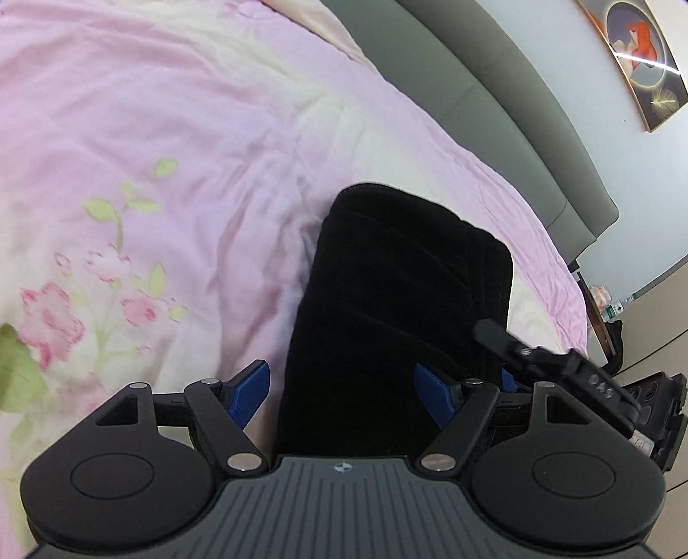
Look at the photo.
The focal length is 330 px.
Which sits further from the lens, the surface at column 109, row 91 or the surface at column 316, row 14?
surface at column 316, row 14
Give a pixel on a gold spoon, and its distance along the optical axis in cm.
not in frame
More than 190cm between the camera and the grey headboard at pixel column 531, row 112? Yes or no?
no
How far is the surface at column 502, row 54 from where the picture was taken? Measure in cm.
87.4
